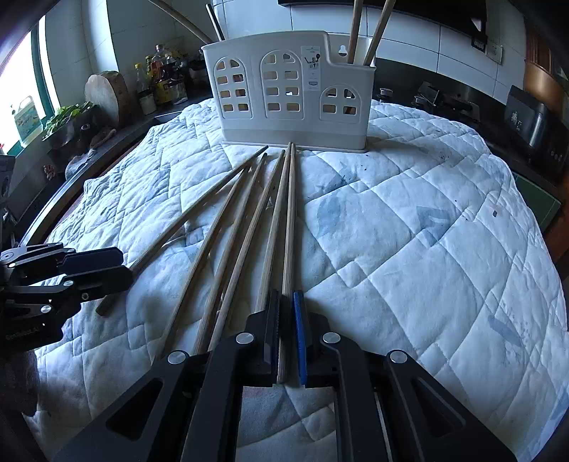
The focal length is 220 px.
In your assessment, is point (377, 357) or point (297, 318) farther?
point (297, 318)

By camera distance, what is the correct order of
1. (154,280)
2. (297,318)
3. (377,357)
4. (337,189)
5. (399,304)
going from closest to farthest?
(377,357) → (297,318) → (399,304) → (154,280) → (337,189)

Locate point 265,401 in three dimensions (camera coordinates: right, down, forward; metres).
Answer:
(-0.009, 0.081, 0.091)

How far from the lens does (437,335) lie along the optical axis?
3.98 inches

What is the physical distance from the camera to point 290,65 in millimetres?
166

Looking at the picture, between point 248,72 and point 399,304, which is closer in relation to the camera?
point 399,304

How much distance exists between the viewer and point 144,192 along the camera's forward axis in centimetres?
22.0

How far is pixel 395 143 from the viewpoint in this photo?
248 mm

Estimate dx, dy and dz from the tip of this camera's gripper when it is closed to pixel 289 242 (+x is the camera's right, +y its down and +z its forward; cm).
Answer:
(0.3, -3.6, 2.0)

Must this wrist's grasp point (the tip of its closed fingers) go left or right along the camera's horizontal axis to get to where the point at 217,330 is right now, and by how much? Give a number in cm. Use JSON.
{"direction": "left", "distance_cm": 3.8}

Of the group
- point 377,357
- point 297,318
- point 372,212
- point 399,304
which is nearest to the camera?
point 377,357

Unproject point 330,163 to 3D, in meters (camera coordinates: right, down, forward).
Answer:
(0.050, -0.083, 0.217)

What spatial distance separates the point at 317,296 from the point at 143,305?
12.0cm

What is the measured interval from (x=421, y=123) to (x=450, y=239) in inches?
11.73

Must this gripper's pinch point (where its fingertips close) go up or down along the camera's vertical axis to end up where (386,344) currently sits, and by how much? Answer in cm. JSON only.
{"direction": "down", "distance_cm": 2.1}

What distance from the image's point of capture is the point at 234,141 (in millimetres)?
264

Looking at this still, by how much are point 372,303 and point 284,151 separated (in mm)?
188

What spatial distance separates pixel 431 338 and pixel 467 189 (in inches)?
7.57

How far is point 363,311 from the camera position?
11.9 centimetres

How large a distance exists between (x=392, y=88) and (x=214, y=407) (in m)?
0.95

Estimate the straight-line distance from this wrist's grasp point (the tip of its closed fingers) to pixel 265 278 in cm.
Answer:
1.9

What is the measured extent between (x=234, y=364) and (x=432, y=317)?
0.12m

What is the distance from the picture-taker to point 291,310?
0.12m

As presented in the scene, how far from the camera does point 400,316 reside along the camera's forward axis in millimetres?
113

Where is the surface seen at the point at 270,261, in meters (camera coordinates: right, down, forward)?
(-0.009, 0.012, 0.139)

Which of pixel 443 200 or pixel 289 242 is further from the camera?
pixel 443 200

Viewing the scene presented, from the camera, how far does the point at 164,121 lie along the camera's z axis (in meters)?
0.60
